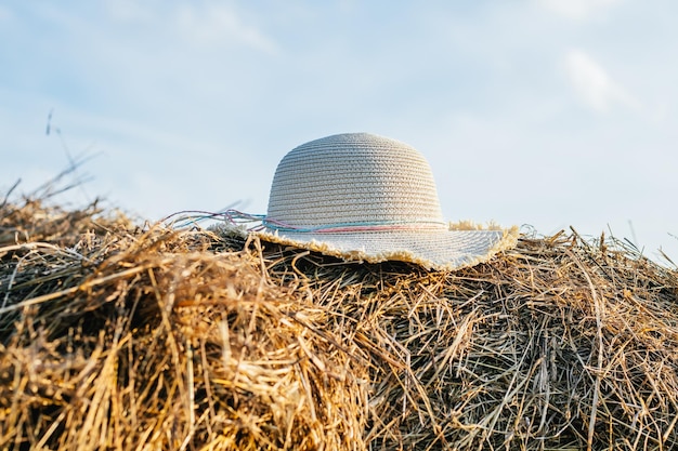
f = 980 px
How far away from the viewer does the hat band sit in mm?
1088 mm

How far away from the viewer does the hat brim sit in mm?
1036 mm

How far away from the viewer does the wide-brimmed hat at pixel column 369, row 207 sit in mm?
1096 mm

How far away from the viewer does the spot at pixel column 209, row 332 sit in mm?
769 mm

